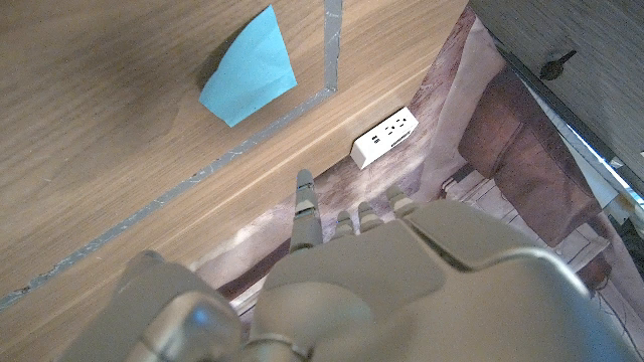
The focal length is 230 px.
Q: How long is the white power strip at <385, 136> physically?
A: about 155 millimeters
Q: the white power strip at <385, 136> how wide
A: about 58 millimeters
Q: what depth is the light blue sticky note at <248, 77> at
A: about 182 millimeters
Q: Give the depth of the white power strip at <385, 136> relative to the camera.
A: about 490 millimeters
